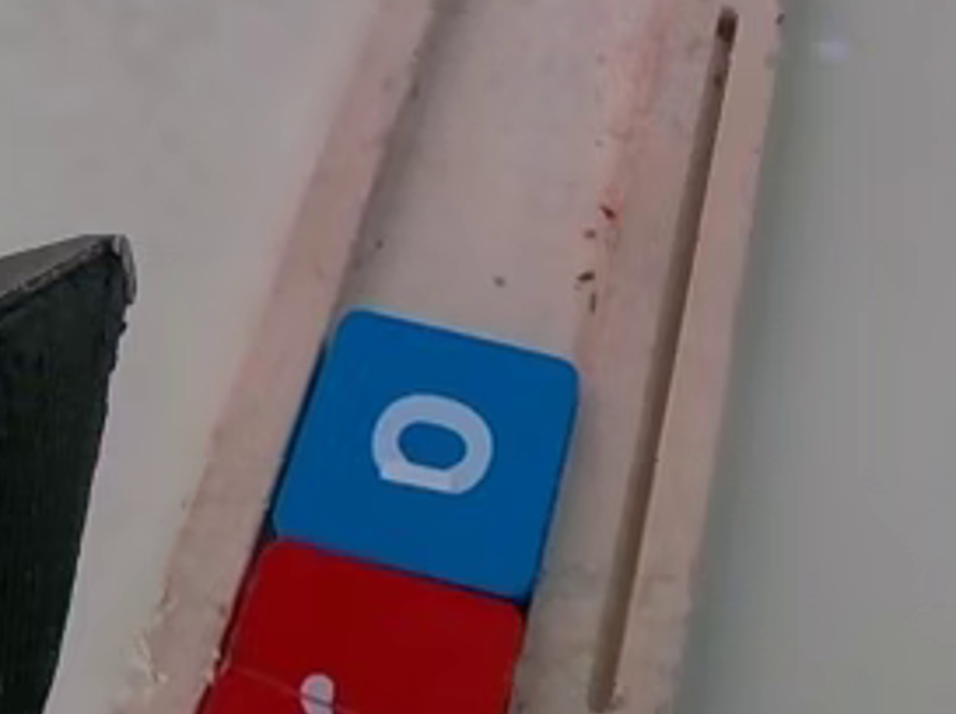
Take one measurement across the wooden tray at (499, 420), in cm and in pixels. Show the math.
Real size ~ 5.9 cm
Edge pixels: (245, 359), (712, 472)
Apparent size = sqrt((712 - 245)**2 + (472 - 359)**2) = 480 px
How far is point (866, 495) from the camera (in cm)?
17.5
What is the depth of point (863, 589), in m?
0.168
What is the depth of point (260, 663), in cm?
14.9
